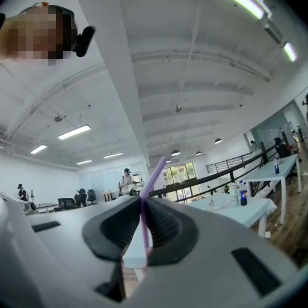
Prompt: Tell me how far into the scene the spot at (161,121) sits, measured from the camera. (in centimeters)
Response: It's 403.3 cm away.

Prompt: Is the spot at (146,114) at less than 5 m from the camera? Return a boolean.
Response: true

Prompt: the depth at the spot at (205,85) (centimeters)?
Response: Maybe 243.3 cm.

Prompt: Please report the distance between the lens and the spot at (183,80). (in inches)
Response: The camera is 82.4 in from the spot at (183,80).

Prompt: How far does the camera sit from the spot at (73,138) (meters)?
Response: Somewhere near 3.216 m.

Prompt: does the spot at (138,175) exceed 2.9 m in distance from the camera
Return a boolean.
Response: true

